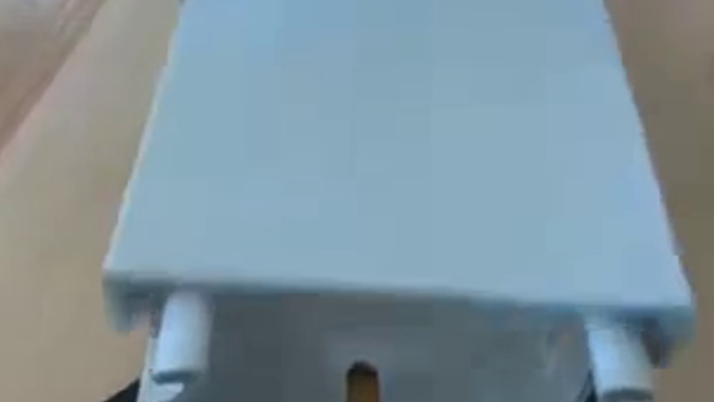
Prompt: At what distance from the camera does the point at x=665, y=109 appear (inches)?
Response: I'd say 7.5 inches.

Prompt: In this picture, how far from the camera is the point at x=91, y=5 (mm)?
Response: The depth is 212 millimeters.

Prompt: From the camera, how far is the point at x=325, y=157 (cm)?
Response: Roughly 8.9 centimeters.

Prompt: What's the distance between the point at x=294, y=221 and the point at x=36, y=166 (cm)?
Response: Best guess: 11.0 centimeters.

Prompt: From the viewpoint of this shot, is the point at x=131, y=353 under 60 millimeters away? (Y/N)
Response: N

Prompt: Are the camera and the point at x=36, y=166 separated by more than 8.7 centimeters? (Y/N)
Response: Y

